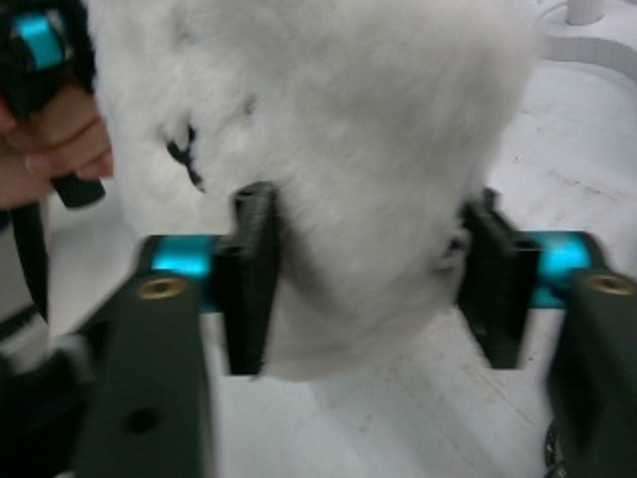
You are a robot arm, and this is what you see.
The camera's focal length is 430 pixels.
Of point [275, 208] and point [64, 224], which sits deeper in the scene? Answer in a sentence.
Of point [275, 208] and point [64, 224], the more distant from the viewpoint is point [64, 224].
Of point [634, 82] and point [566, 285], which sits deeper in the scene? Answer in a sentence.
Of point [634, 82] and point [566, 285], the more distant from the viewpoint is point [634, 82].
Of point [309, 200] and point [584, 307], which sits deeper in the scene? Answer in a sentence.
Of point [309, 200] and point [584, 307], the more distant from the viewpoint is point [309, 200].
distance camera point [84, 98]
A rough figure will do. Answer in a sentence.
The camera is separated from point [84, 98] by 24 cm.
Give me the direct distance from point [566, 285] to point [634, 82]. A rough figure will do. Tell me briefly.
Straight-line distance, point [566, 285] to point [634, 82]: 20 cm.
